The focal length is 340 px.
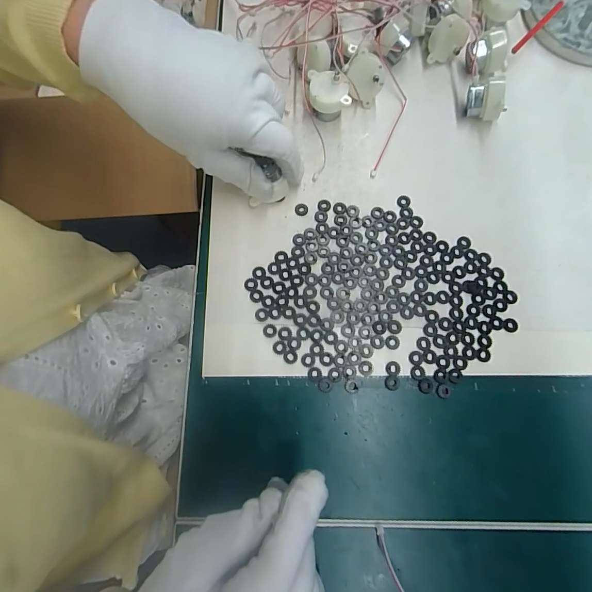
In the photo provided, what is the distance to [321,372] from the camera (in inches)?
9.92

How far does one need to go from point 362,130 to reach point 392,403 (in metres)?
0.23

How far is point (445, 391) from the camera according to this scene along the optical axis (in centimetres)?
24.8

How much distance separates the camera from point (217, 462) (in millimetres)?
239

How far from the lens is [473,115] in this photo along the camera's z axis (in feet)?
0.97

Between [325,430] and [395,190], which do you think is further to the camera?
[395,190]

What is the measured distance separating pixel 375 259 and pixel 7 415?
0.25m

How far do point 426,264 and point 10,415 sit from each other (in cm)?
28.2

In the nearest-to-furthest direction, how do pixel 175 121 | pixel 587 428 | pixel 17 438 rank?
pixel 17 438
pixel 175 121
pixel 587 428

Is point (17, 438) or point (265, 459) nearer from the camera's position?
point (17, 438)

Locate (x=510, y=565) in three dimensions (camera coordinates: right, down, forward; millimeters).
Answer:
(139, 174, 222)

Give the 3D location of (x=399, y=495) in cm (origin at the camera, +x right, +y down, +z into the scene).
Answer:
(7.0, 13.6, 23.4)

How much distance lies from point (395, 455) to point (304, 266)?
0.15 m

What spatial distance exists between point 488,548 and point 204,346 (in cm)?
23.4

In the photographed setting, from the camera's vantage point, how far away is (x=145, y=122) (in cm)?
22.0

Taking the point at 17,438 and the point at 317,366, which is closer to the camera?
the point at 17,438

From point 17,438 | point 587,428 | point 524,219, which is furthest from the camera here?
point 524,219

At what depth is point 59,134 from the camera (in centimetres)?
38.1

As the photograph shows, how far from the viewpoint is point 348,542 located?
226mm

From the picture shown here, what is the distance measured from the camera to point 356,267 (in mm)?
270

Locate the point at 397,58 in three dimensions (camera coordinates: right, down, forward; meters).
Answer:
(0.090, -0.211, 0.305)

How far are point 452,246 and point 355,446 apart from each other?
0.561 feet

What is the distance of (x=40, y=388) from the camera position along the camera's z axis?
0.657 ft
